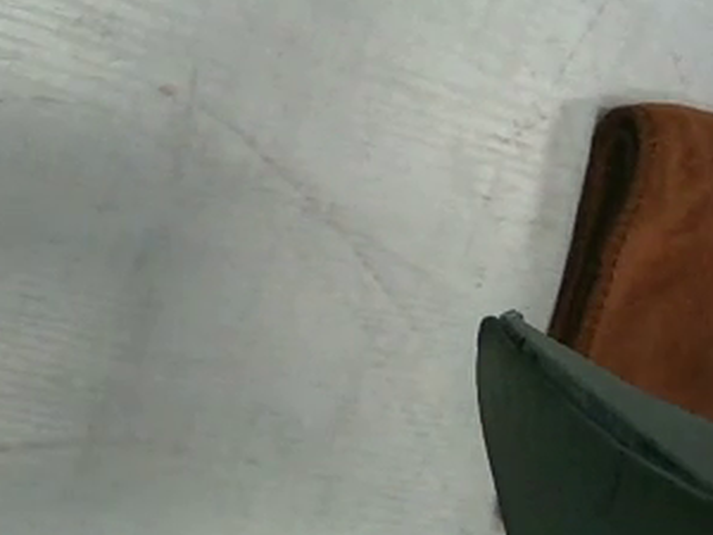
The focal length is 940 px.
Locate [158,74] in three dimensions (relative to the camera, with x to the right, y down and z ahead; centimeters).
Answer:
(-4.9, -4.8, 22.7)

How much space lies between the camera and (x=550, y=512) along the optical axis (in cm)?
11.8

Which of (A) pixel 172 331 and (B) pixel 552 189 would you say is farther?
(B) pixel 552 189

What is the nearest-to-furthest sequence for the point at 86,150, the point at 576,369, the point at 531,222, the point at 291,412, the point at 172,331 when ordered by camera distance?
the point at 576,369, the point at 86,150, the point at 172,331, the point at 291,412, the point at 531,222

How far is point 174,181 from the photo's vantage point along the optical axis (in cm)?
23.6

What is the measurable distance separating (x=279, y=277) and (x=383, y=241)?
1.30 inches

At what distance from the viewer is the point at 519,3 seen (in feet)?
0.894

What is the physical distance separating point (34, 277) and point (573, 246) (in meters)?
0.167

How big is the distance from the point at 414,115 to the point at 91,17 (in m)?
0.094

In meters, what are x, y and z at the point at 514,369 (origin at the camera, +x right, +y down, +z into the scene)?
(0.021, 0.014, 0.132)

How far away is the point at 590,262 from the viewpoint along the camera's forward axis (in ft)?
0.981

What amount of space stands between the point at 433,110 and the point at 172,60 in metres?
0.078

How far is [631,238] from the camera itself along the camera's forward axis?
0.294m

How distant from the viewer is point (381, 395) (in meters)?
0.281

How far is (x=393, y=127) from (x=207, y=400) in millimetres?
91

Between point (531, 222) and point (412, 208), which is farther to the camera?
point (531, 222)

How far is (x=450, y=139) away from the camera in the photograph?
0.892ft

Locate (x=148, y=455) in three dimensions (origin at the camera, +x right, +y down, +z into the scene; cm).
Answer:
(-5.6, 5.1, 25.0)

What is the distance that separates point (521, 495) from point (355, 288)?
0.469ft

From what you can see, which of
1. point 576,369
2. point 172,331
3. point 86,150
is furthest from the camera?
point 172,331

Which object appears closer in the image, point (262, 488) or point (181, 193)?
point (181, 193)

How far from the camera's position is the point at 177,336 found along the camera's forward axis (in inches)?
9.68

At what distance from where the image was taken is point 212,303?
24.9cm
